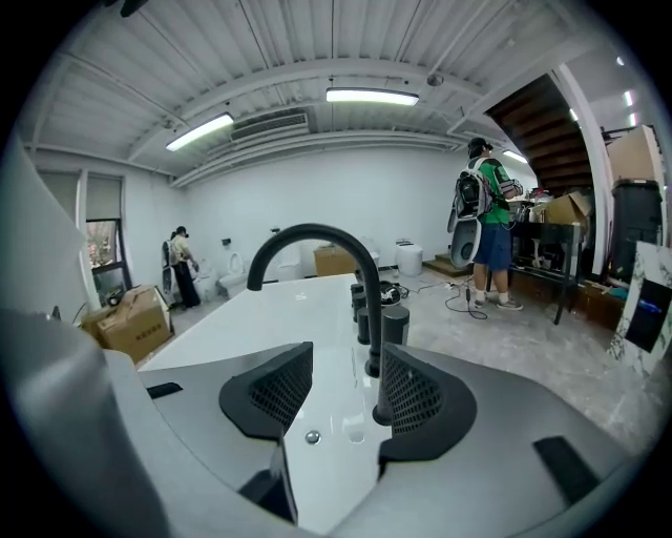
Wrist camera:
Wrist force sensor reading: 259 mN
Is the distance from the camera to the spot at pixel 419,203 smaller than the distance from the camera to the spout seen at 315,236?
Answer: nope
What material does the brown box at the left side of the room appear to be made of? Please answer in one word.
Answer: Cardboard
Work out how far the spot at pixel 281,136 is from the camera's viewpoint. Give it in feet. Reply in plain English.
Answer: Relative to the camera, the spot at pixel 281,136 sits at a depth of 6.8 feet.
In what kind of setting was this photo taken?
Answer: It was taken in a white-walled indoor room containing bathroom fixtures and assorted boxes.
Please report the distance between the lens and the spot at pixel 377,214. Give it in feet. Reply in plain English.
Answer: The distance between the camera and the spot at pixel 377,214 comes out to 9.8 feet.
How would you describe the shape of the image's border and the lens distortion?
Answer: Circular fisheye with dark corners
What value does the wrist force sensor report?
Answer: The wrist force sensor reports 259 mN.
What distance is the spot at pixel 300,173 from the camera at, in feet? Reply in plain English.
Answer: Along the camera's viewing axis, the spot at pixel 300,173 is 9.0 feet out.
